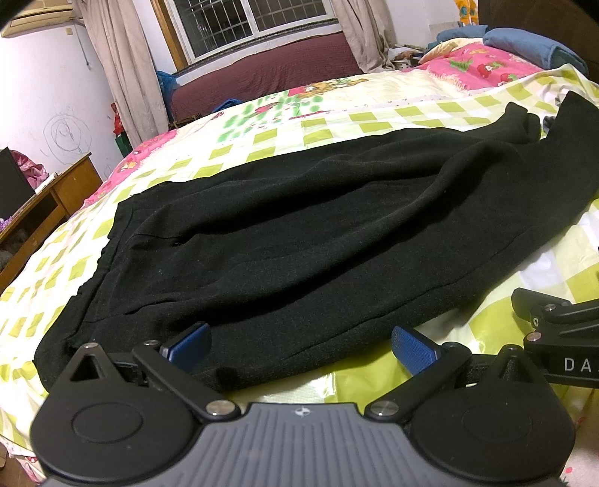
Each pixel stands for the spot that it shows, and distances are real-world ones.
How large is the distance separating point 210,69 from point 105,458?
2.589 metres

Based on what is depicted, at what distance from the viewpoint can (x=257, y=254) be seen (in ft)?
0.879

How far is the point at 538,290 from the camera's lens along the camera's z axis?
15.4cm

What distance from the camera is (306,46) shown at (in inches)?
65.71

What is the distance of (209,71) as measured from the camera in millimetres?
1882

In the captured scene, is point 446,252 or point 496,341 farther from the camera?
point 446,252

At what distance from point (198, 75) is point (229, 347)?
2518 mm

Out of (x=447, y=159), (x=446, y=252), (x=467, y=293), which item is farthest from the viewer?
(x=447, y=159)

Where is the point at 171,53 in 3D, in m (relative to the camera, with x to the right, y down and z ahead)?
(-1.160, -1.828, 1.748)

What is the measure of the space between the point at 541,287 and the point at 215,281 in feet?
0.932

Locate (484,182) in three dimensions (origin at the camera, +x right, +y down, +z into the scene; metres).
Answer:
(0.208, -0.089, 0.260)

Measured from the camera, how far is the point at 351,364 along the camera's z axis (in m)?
0.163

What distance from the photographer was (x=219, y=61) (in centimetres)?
183.4

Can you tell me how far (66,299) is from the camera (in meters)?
0.343

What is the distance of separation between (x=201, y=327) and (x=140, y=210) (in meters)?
0.353

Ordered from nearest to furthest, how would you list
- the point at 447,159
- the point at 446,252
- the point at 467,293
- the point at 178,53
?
the point at 467,293
the point at 446,252
the point at 447,159
the point at 178,53

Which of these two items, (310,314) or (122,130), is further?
(122,130)

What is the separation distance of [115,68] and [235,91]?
1.204m

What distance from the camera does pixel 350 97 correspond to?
28.50 inches

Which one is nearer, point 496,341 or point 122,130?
point 496,341

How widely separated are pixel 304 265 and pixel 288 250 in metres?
0.040

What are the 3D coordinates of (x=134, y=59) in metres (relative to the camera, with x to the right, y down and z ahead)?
(-1.455, -1.739, 1.595)

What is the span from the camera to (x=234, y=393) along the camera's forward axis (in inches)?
6.40
